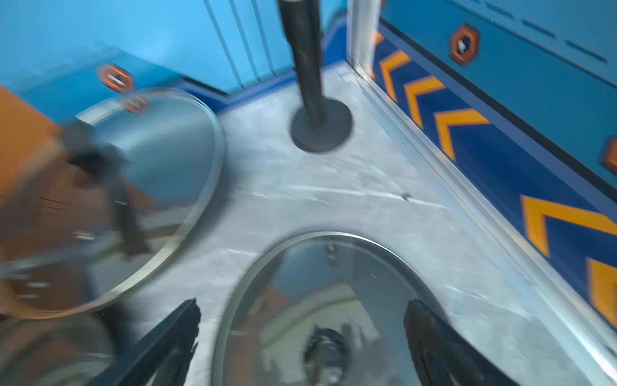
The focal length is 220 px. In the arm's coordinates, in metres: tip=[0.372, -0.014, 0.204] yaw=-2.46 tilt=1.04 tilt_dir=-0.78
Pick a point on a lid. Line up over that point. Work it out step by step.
Lid: at (311, 325)
Spot straight below the gripper: (331, 326)
Error right in the image ~ -0.022 m
Error up in the image ~ 0.001 m
Image right, in the arm's axes = (cos(yaw), sin(yaw)) = (cos(-2.46), sin(-2.46)) = (-0.777, -0.630)
Image up, in the arm's axes = (-sin(yaw), cos(yaw)) = (0.630, -0.777)
Move = error right * image right + error up * image up = -0.022 * (-0.777, -0.630) + 0.001 * (0.630, -0.777) = (0.018, 0.013) m
Target = tip + move = (0.372, -0.014) + (0.018, 0.013) = (0.390, -0.001) m
Distance to move = sqrt(0.018**2 + 0.013**2) = 0.022 m
Already lined up (within 0.02 m)? 0.022 >= 0.02, so no
